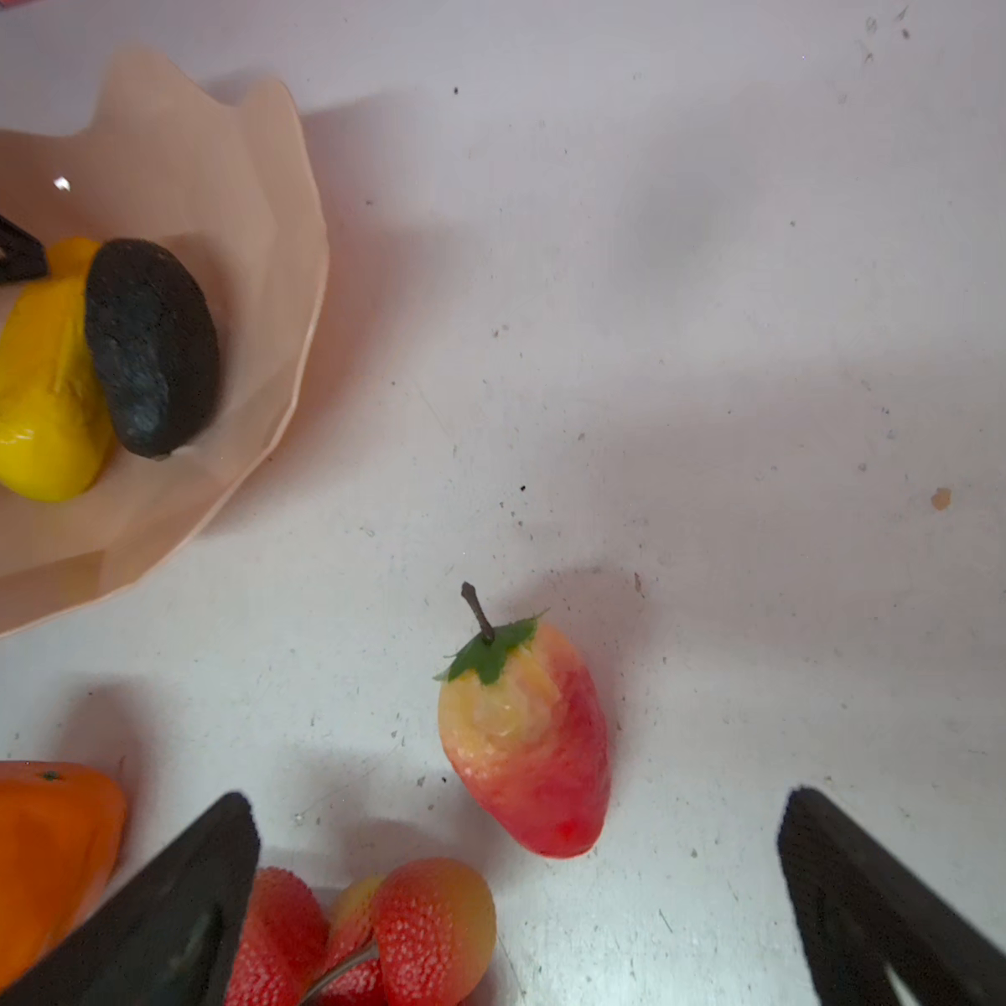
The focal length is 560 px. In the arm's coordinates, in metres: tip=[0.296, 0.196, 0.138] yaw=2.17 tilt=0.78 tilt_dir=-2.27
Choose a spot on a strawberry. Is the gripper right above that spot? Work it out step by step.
Strawberry: at (526, 749)
Spot straight below the gripper: (580, 752)
Gap right in the image: about -0.015 m
Gap up in the image: about 0.002 m
Image right, in the arm's axes = (cos(yaw), sin(yaw)) = (cos(2.17), sin(2.17)) = (-0.564, 0.826)
Image up, in the arm's axes = (-sin(yaw), cos(yaw)) = (-0.826, -0.564)
Move = gap right * image right + gap up * image up = -0.015 * (-0.564, 0.826) + 0.002 * (-0.826, -0.564) = (0.007, -0.014) m
New position = tip + move = (0.296, 0.196) + (0.007, -0.014) = (0.303, 0.182) m
Distance to move = sqrt(0.007^2 + (-0.014)^2) = 0.016 m
Lined up (within 0.02 m)? 0.016 < 0.02, so yes
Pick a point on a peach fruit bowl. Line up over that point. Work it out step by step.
Peach fruit bowl: at (225, 174)
Spot straight below the gripper: (580, 752)
Gap right in the image: about -0.168 m
Gap up in the image: about 0.248 m
Image right, in the arm's axes = (cos(yaw), sin(yaw)) = (cos(2.17), sin(2.17)) = (-0.564, 0.826)
Image up, in the arm's axes = (-sin(yaw), cos(yaw)) = (-0.826, -0.564)
Move = gap right * image right + gap up * image up = -0.168 * (-0.564, 0.826) + 0.248 * (-0.826, -0.564) = (-0.110, -0.279) m
New position = tip + move = (0.296, 0.196) + (-0.110, -0.279) = (0.186, -0.083) m
Distance to move = sqrt((-0.110)^2 + (-0.279)^2) = 0.300 m
Lined up already (within 0.02 m)? 0.300 >= 0.02, so no
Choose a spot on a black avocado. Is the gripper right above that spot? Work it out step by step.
Black avocado: at (151, 349)
Spot straight below the gripper: (580, 752)
Gap right in the image: about -0.188 m
Gap up in the image: about 0.156 m
Image right, in the arm's axes = (cos(yaw), sin(yaw)) = (cos(2.17), sin(2.17)) = (-0.564, 0.826)
Image up, in the arm's axes = (-sin(yaw), cos(yaw)) = (-0.826, -0.564)
Move = gap right * image right + gap up * image up = -0.188 * (-0.564, 0.826) + 0.156 * (-0.826, -0.564) = (-0.023, -0.243) m
New position = tip + move = (0.296, 0.196) + (-0.023, -0.243) = (0.273, -0.047) m
Distance to move = sqrt((-0.023)^2 + (-0.243)^2) = 0.244 m
Lined up (within 0.02 m)? 0.244 >= 0.02, so no
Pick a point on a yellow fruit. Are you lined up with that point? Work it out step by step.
Yellow fruit: at (38, 392)
Spot straight below the gripper: (580, 752)
Gap right in the image: about -0.231 m
Gap up in the image: about 0.135 m
Image right, in the arm's axes = (cos(yaw), sin(yaw)) = (cos(2.17), sin(2.17)) = (-0.564, 0.826)
Image up, in the arm's axes = (-sin(yaw), cos(yaw)) = (-0.826, -0.564)
Move = gap right * image right + gap up * image up = -0.231 * (-0.564, 0.826) + 0.135 * (-0.826, -0.564) = (0.019, -0.267) m
New position = tip + move = (0.296, 0.196) + (0.019, -0.267) = (0.315, -0.071) m
Distance to move = sqrt(0.019^2 + (-0.267)^2) = 0.268 m
Lined up (within 0.02 m)? 0.268 >= 0.02, so no
